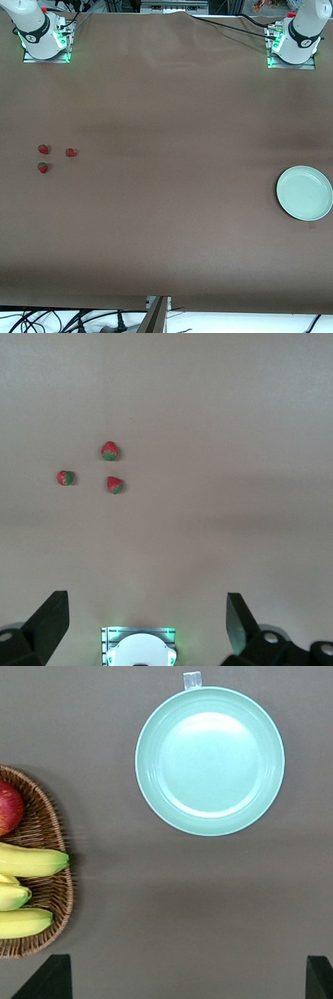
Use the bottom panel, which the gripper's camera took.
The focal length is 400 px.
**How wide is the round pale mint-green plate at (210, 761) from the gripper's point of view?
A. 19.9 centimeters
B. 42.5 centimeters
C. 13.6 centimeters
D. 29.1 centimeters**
A

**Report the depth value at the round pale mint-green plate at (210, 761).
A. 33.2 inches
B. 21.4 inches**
B

